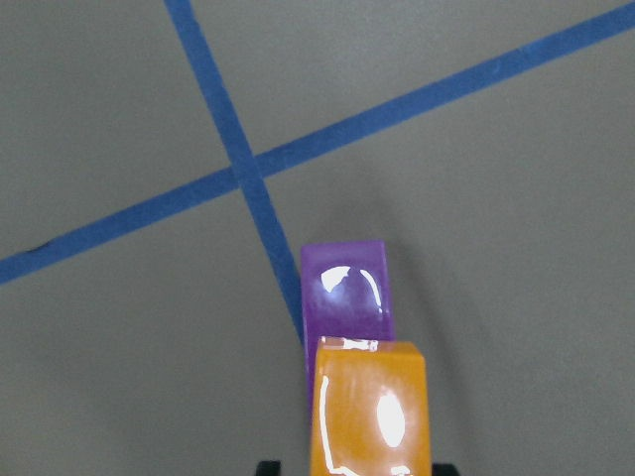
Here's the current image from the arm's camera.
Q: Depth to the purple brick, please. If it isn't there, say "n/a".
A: It's 6.5 inches away.
